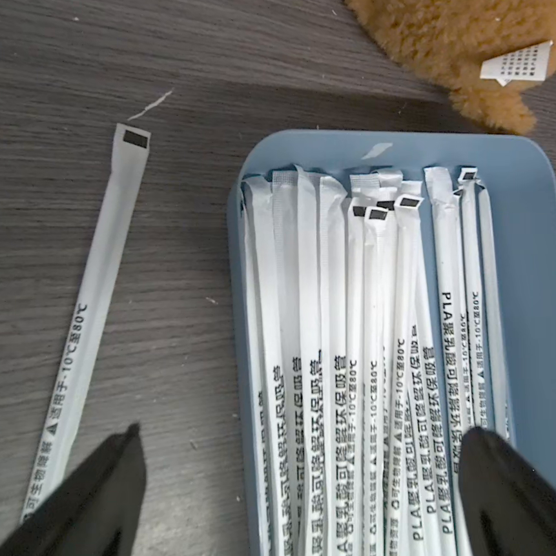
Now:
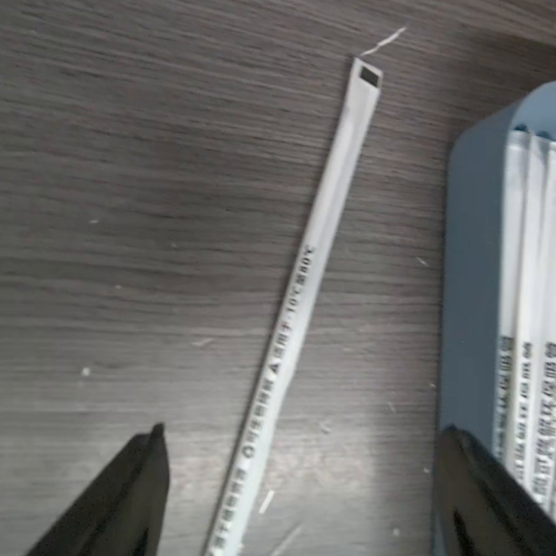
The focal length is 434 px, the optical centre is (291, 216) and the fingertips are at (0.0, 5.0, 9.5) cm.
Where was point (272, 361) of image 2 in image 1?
[49, 423]
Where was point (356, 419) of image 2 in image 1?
[156, 463]
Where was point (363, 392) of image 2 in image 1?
[161, 435]
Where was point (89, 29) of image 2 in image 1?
out of view
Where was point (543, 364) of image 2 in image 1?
[333, 377]
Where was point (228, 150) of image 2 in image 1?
out of view
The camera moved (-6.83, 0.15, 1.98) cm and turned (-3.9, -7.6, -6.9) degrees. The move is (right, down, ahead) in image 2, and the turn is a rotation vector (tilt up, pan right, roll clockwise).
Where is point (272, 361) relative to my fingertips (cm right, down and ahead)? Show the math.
Match in image 1: (49, 423)
Lens distortion: small
Without the rotation = (49, 423) rotated by (3.9, 7.6, 6.9) degrees = (106, 352)
Disparity in x = 106 − 272 = -166 px
Pixels from centre = 106 − 291 = -185 px
Depth = (focal length × move right − pixels from centre × move ahead) ÷ disparity = (434 × (-6.83) − (-185) × 1.98) ÷ (-166) = (-2964.22 − (-366.3)) ÷ (-166) = -2597.92 ÷ (-166) = 15.7 cm
Right of the camera ≈ -0.7 cm
Down from the camera ≈ 4.9 cm
Offset = (right, down, depth) − fingertips = (-0.7, 4.9, 15.7) − (0.0, 5.0, 9.5) = (-0.7, -0.1, 6.2) cm
Between the fingers? no
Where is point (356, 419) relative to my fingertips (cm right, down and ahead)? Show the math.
Match in image 1: (156, 463)
Lens distortion: small
Without the rotation = (156, 463) rotated by (3.9, 7.6, 6.9) degrees = (196, 404)
Disparity in x = 196 − 356 = -160 px
Pixels from centre = 196 − 291 = -95 px
Depth = (focal length × move right − pixels from centre × move ahead) ÷ disparity = (434 × (-6.83) − (-95) × 1.98) ÷ (-160) = (-2964.22 − (-188.1)) ÷ (-160) = -2776.12 ÷ (-160) = 17.4 cm
Right of the camera ≈ 2.6 cm
Down from the camera ≈ 7.6 cm
Offset = (right, down, depth) − fingertips = (2.6, 7.6, 17.4) − (0.0, 5.0, 9.5) = (2.6, 2.6, 7.9) cm
Between the fingers? no
